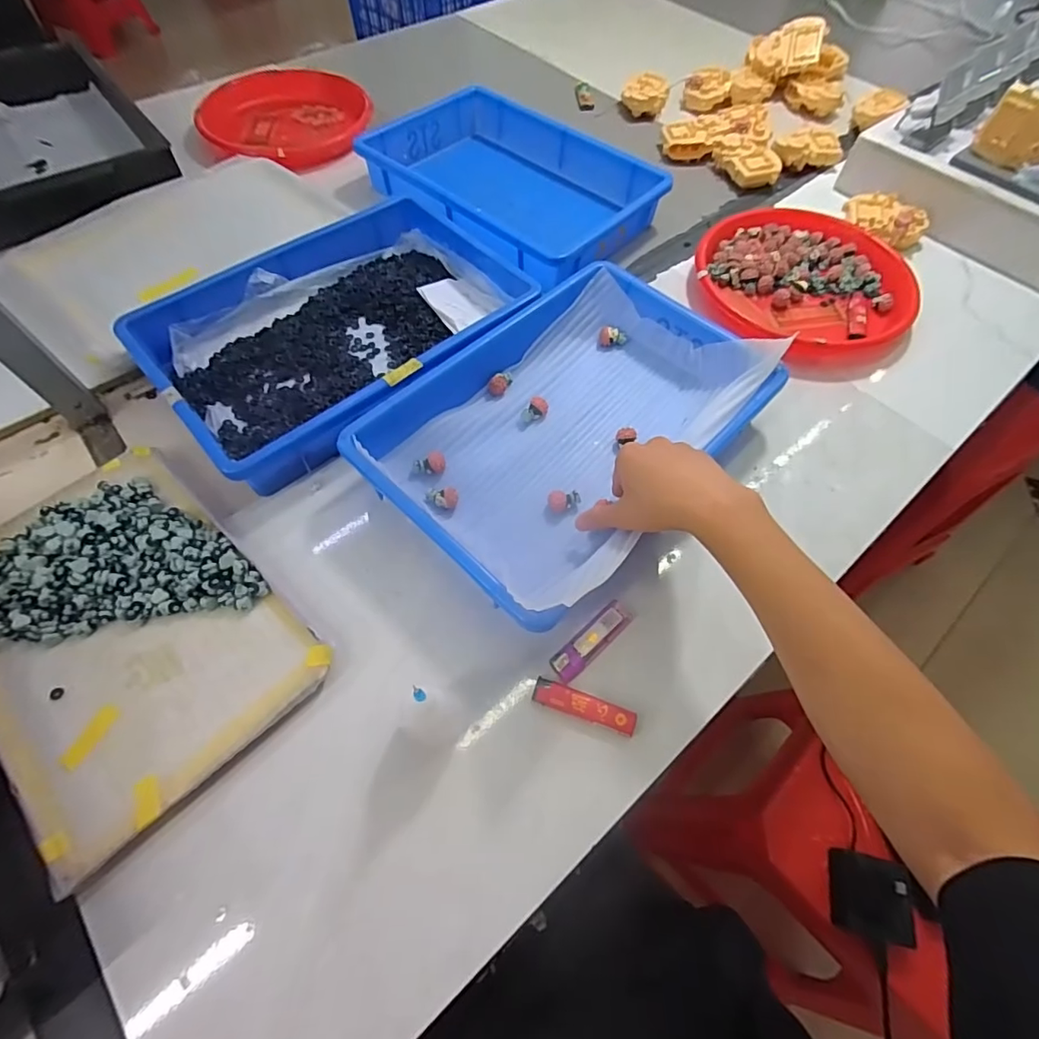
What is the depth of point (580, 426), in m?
0.462
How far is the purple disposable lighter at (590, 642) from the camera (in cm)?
42.1
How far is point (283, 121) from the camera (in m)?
0.785
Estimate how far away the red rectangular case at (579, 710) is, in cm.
39.3
